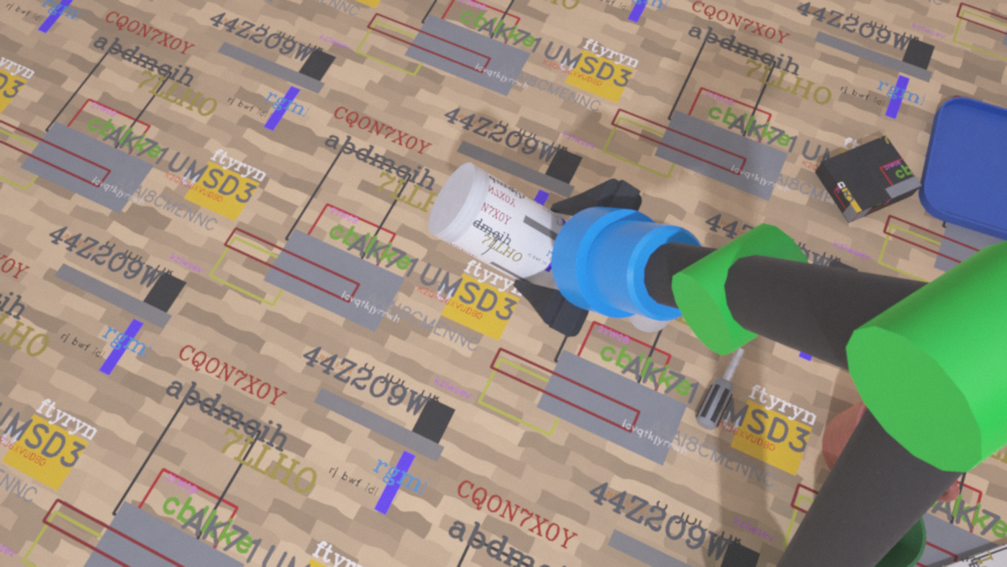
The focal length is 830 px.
Question: Which sits in front relative to the camera, point 777,74 or the bottle @ 496,225?
Answer: the bottle @ 496,225

Question: Of point 136,21 and the screwdriver @ 718,395, is the latter farther from the camera? Write 1 for yes and 0 for no.
Answer: 0

Question: Please report the distance between the lens and the box @ 867,178. Answer in cm. Round it. Spell it out.
Answer: ninety-four centimetres

Question: Need depth of point 446,30 from the camera. Answer in cm. Round it. Spell it out.
Answer: one hundred six centimetres

Question: please estimate depth for point 544,260
Answer in cm. Round it. Spell it out.
Answer: seventy centimetres

Question: Which one is farther, camera-wise: point 540,68 or point 675,303?
Answer: point 540,68

Question: what depth is point 993,182 at
Answer in cm. Round it. Spell it out.
Answer: ninety-seven centimetres

